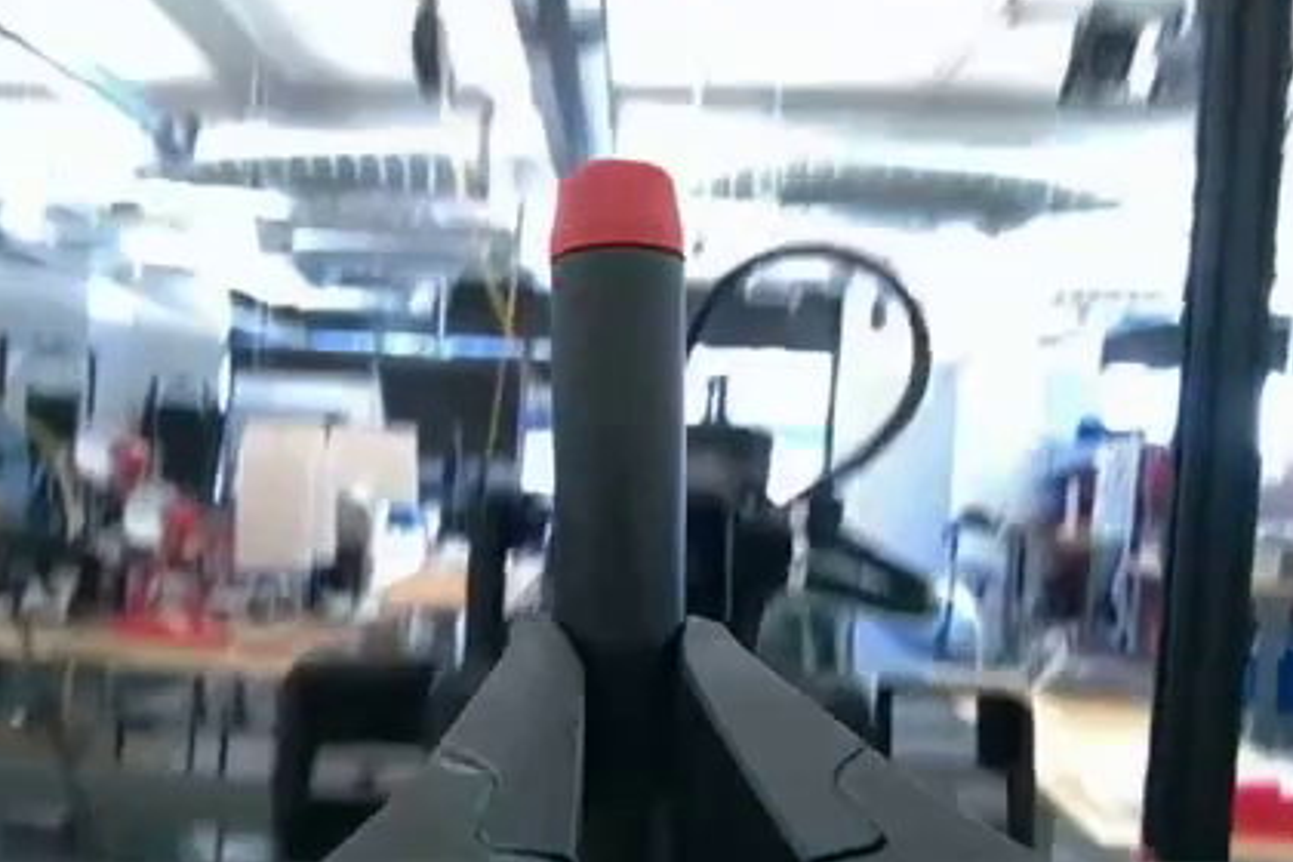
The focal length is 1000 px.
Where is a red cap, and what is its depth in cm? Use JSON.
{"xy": [617, 195], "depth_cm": 10.6}
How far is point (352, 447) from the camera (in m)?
2.380
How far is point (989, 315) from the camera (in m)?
5.078
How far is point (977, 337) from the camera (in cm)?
509.5
